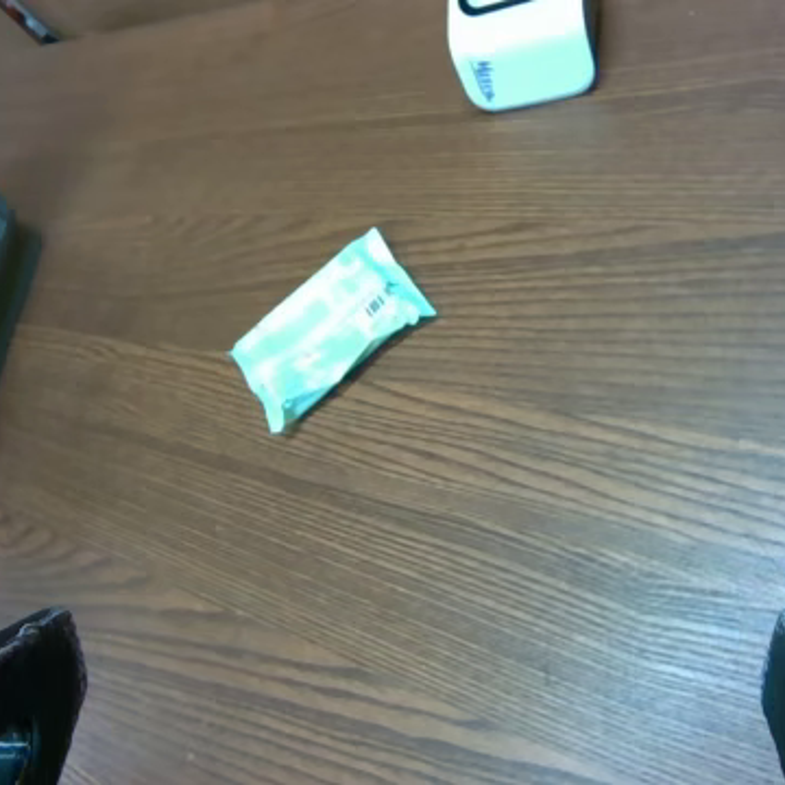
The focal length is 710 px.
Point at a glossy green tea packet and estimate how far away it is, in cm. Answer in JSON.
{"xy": [360, 302], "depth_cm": 45.7}
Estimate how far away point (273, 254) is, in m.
0.55
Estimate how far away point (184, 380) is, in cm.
53.5
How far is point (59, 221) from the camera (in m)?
0.71
